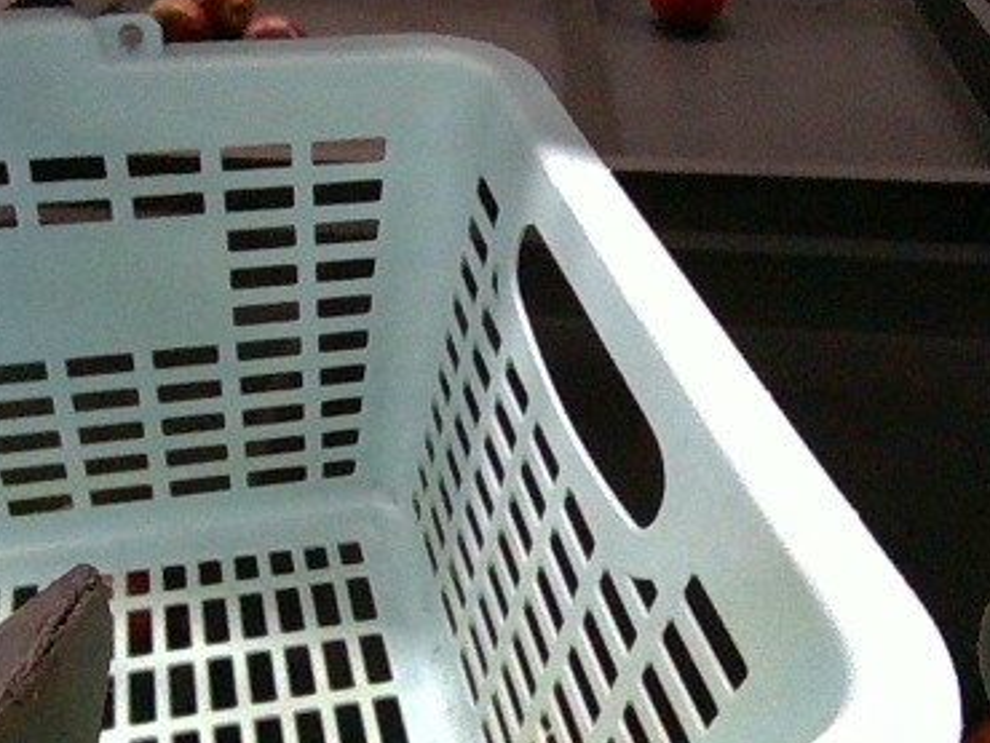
What's the distance to the basket @ (266,81) from the camera position?
1. 20 inches 2. 13 inches
2. 13 inches
The basket @ (266,81) right of the gripper?
1. Yes 2. No
2. No
